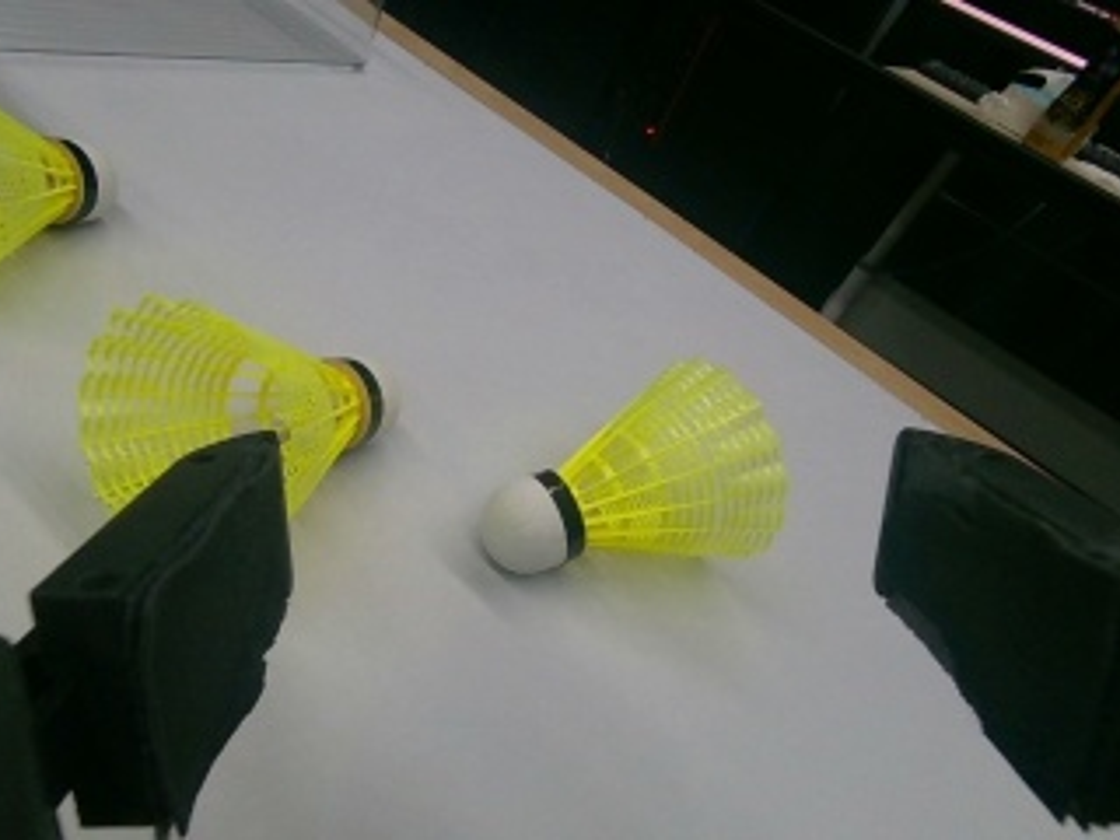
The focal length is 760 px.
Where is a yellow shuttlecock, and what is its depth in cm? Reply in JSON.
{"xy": [670, 488], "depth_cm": 21.1}
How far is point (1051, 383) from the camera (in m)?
1.507
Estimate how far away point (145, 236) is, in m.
0.268
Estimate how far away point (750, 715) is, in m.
0.212
